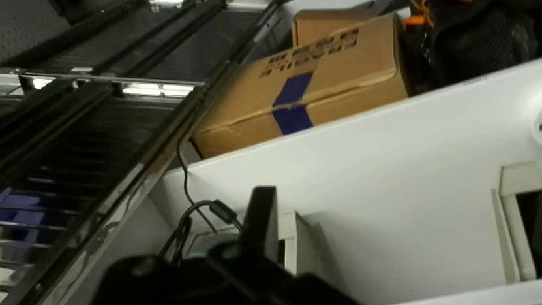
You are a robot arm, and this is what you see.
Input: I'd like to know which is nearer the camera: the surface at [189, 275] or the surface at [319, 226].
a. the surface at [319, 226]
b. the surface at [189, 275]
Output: b.
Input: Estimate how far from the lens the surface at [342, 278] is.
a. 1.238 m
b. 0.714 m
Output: b.
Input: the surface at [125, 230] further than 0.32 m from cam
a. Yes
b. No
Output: a.
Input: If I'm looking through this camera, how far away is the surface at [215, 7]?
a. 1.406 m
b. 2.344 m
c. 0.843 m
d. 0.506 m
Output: a.
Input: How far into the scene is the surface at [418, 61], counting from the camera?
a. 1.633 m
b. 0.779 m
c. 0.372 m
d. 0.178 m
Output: b.
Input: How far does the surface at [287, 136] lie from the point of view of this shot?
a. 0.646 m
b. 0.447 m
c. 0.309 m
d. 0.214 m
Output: a.
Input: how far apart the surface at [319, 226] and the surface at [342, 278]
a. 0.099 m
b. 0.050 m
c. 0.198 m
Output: a.
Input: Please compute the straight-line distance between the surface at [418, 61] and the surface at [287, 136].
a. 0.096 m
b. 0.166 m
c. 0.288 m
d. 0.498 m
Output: c.
